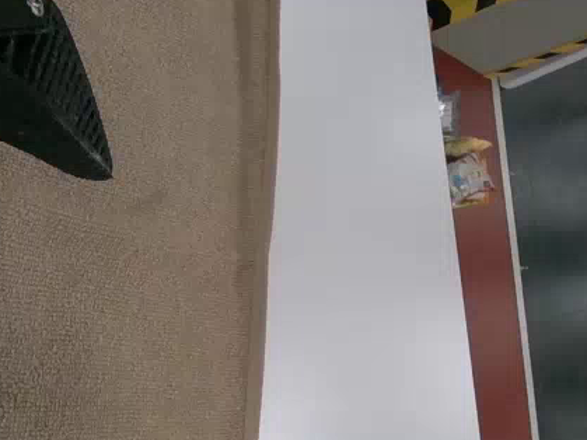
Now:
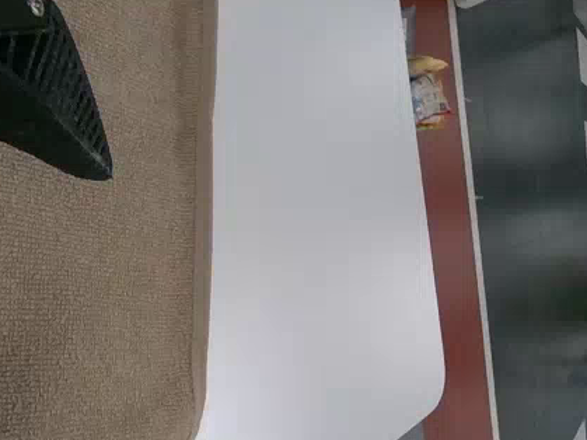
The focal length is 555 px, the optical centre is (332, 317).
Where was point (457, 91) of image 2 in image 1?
[501, 167]
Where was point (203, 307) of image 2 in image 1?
[254, 420]
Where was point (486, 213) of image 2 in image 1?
[531, 283]
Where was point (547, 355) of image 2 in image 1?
out of view
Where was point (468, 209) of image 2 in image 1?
[513, 279]
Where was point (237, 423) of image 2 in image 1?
out of view
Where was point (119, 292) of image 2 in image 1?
[181, 411]
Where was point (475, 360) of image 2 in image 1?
[521, 433]
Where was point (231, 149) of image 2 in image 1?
[284, 271]
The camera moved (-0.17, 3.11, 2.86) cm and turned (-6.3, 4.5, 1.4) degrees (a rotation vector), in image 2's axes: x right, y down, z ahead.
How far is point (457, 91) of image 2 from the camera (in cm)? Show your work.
Match in image 1: (501, 167)
Lens distortion: small
Without the rotation = (501, 167) rotated by (6.3, -4.5, -1.4) degrees = (455, 99)
Parallax in y = 99 - 91 = 8 px, too small to triangulate
Depth ≈ 286.0 cm
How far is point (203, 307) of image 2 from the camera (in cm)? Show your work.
Match in image 1: (254, 420)
Lens distortion: small
Without the rotation = (254, 420) rotated by (6.3, -4.5, -1.4) degrees = (212, 361)
Parallax in y = 361 - 307 = 54 px
Pixels from centre = 361 - 317 = 44 px
Depth = (focal length · move down - pixels from centre · move ahead) / parallax = (555 · 3.11 - 44 · 2.86) / 54 = (1726.05 - 125.84) / 54 = 1600.21 / 54 = 29.6 cm
